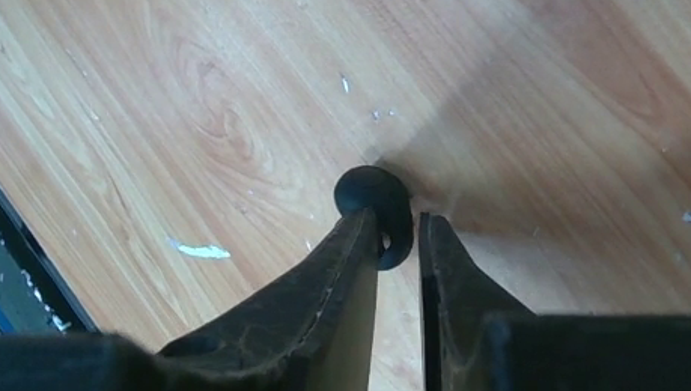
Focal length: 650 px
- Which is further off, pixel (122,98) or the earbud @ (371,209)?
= pixel (122,98)
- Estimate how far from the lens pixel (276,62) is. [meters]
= 0.169
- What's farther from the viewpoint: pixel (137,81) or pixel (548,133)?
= pixel (137,81)
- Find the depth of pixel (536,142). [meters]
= 0.129
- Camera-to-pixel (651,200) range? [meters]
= 0.118
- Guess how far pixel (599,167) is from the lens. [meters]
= 0.122
